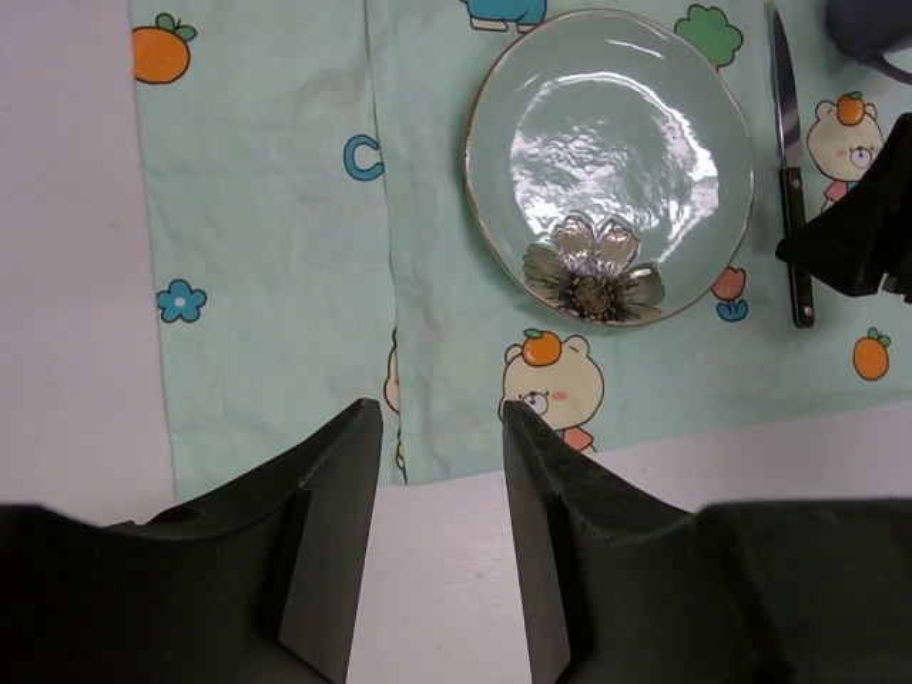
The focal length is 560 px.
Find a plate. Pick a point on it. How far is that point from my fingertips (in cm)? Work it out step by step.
Where the fingertips would meet: pixel (438, 411), depth ≈ 14.9 cm
Plate: pixel (609, 170), depth ≈ 36.4 cm
Ahead = object depth - fingertip depth = 36.4 - 14.9 = 21.5 cm
Right of the fingertips ≈ 10.4 cm
Down from the fingertips ≈ -13.4 cm
Total distance = √(ahead² + right² + down²) = √(21.5² + 10.4² + (-13.4)²) = 27.4 cm
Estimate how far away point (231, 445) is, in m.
0.314
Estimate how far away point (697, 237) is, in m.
0.374
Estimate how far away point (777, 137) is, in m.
0.395
